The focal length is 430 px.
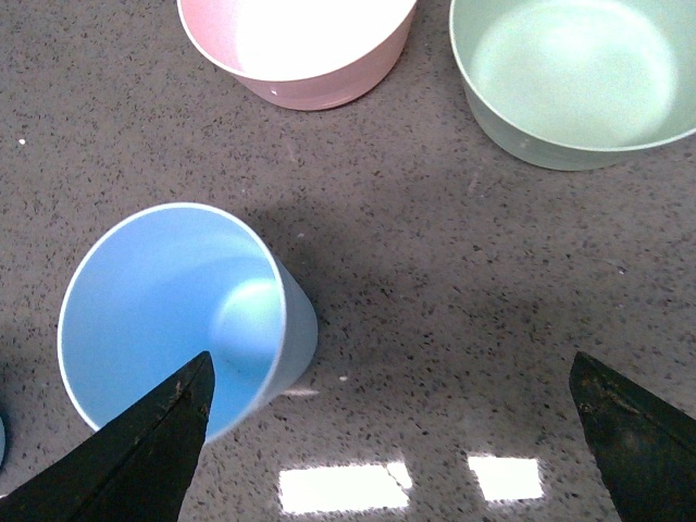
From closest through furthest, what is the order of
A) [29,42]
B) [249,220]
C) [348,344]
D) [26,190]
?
[348,344]
[249,220]
[26,190]
[29,42]

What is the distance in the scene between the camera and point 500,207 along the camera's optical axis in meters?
0.200

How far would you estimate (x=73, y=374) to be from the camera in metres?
0.135

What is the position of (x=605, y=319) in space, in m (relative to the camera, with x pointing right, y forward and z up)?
(0.109, 0.182, -0.022)

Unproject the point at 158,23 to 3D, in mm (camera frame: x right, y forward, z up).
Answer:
(-116, 261, 148)

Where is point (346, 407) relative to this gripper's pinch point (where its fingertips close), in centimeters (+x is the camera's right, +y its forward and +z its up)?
(-0.9, 9.3, -4.1)

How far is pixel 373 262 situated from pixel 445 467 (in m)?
0.094

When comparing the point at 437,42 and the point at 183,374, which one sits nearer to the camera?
the point at 183,374

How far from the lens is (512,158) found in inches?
8.05

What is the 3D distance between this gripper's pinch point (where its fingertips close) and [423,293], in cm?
10.2

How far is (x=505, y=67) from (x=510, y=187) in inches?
2.40

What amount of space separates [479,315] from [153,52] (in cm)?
23.9

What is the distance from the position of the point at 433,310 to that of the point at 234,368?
97 millimetres

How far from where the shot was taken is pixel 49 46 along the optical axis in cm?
27.3

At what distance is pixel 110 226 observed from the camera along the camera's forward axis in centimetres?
23.6

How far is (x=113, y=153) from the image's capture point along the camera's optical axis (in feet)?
0.806

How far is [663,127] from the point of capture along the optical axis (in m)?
0.182

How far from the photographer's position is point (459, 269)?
19.8 centimetres

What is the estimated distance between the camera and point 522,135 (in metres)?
0.167

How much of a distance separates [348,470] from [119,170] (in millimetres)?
201

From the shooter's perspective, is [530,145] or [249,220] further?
[249,220]

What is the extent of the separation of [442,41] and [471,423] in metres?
0.188

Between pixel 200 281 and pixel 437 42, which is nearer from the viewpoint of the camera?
pixel 200 281

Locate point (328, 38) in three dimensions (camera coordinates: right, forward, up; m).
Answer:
(-0.011, 0.235, 0.124)

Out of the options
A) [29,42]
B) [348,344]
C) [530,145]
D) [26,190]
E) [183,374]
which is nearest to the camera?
[183,374]

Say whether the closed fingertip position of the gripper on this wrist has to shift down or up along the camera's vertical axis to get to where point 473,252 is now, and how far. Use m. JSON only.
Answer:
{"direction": "up", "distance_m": 0.029}

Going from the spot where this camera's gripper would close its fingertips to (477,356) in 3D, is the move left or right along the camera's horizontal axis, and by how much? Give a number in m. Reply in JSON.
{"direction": "right", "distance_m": 0.048}
